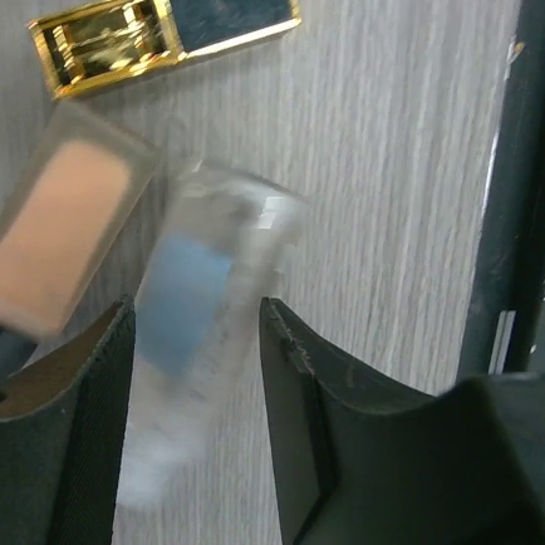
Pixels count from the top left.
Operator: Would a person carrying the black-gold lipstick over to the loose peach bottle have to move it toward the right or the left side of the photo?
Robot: left
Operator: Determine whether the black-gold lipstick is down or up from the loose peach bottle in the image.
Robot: up
